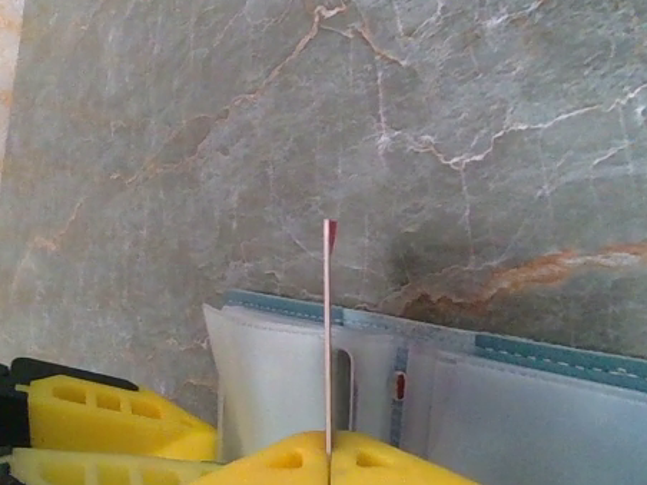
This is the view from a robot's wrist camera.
> Identify the one closer to the camera: the spot at pixel (176, 196) or the spot at pixel (43, 311).
The spot at pixel (176, 196)
> Identify the one closer to the camera: the spot at pixel (427, 474) or the spot at pixel (73, 76).
The spot at pixel (427, 474)
> Identify the one closer to the camera: the spot at pixel (16, 15) or the spot at pixel (208, 296).
The spot at pixel (208, 296)
> Distance from the spot at pixel (208, 296) to the spot at pixel (427, 474)? In millimetres, please.
150 mm
